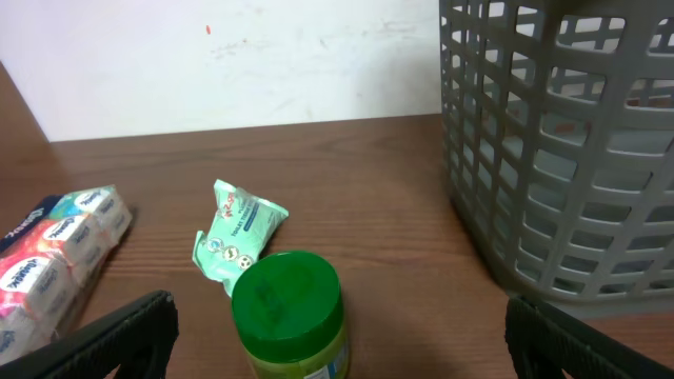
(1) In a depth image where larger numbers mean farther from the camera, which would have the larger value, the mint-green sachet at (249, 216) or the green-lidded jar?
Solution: The mint-green sachet
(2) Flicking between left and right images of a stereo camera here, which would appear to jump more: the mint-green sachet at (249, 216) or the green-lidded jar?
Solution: The green-lidded jar
